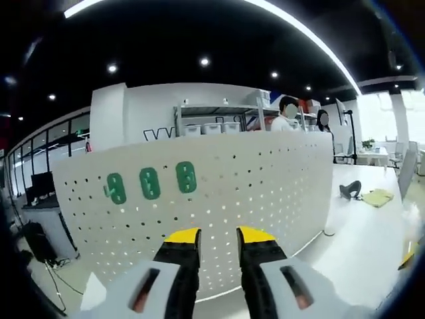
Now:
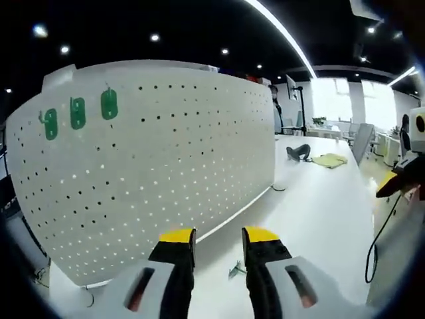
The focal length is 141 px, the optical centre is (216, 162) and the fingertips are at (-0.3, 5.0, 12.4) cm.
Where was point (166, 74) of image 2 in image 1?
[241, 142]
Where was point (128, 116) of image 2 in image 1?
[206, 188]
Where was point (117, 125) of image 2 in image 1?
[195, 198]
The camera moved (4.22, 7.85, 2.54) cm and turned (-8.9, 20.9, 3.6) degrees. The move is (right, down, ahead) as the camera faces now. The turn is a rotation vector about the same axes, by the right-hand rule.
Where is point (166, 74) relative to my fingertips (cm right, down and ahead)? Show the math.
Same point in image 1: (241, 142)
Lens distortion: too large to triangulate
Depth ≈ 19.2 cm
Right of the camera ≈ -8.4 cm
Down from the camera ≈ -14.8 cm
Offset = (right, down, depth) - fingertips = (-8.4, -14.8, 19.2) - (-0.3, 5.0, 12.4) = (-8.1, -19.8, 6.8) cm
Would closing now pinch that exact spot? no
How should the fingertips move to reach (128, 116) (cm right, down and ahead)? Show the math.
Same point in image 1: (206, 188)
Lens distortion: too large to triangulate
Depth ≈ 16.8 cm
Right of the camera ≈ -12.8 cm
Down from the camera ≈ -6.7 cm
Offset = (right, down, depth) - fingertips = (-12.8, -6.7, 16.8) - (-0.3, 5.0, 12.4) = (-12.5, -11.7, 4.4) cm
Would closing now pinch that exact spot? no
